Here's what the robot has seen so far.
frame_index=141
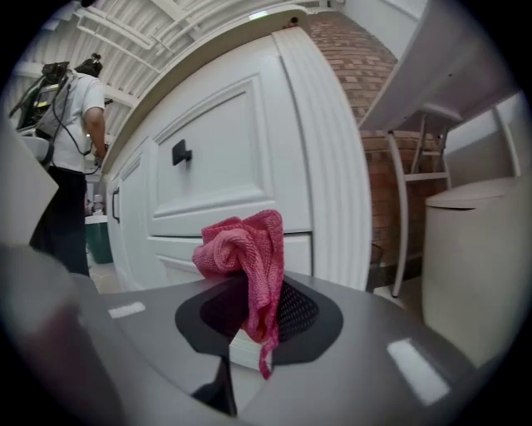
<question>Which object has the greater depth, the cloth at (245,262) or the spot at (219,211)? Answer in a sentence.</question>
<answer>Comparing the cloth at (245,262) with the spot at (219,211), the object at greater depth is the spot at (219,211).</answer>
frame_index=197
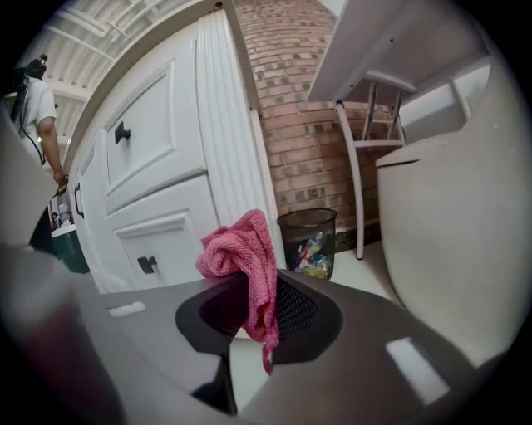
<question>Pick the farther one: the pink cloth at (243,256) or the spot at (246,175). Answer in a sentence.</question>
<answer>As for the pink cloth at (243,256) and the spot at (246,175), the farther away is the spot at (246,175).</answer>
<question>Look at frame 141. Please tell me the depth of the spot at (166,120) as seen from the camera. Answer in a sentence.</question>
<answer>Relative to the camera, the spot at (166,120) sits at a depth of 17.0 centimeters.</answer>
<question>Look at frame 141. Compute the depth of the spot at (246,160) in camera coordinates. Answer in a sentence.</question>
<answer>Along the camera's viewing axis, the spot at (246,160) is 12.7 centimeters out.</answer>
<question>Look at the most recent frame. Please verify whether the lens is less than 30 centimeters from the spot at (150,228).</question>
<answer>Yes.</answer>
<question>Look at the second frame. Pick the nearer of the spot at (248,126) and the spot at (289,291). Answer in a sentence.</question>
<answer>Measured from the camera, the closer of the spot at (248,126) and the spot at (289,291) is the spot at (289,291).</answer>
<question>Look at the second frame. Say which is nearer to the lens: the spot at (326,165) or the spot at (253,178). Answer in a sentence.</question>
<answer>The nearer to the camera, of the spot at (326,165) and the spot at (253,178), is the spot at (253,178).</answer>
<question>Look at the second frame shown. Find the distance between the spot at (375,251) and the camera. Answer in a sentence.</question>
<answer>The camera's distance to the spot at (375,251) comes out to 50.6 centimeters.</answer>
